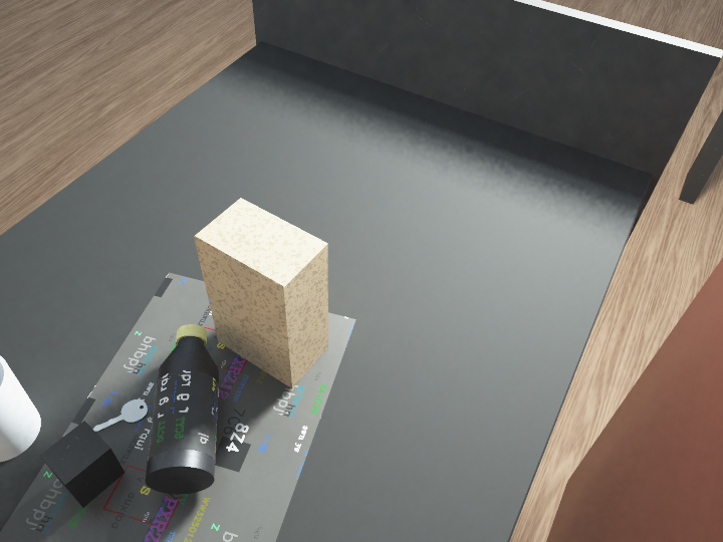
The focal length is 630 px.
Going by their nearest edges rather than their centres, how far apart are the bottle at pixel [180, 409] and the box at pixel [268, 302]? 1.0 centimetres
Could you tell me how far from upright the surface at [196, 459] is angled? 54°
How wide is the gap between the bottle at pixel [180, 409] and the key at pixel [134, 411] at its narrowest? 2.1 centimetres
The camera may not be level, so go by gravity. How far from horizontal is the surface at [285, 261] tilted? 0°
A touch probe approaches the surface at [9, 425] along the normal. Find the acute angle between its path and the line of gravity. 89°
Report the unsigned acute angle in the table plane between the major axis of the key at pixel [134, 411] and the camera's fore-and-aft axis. 56°
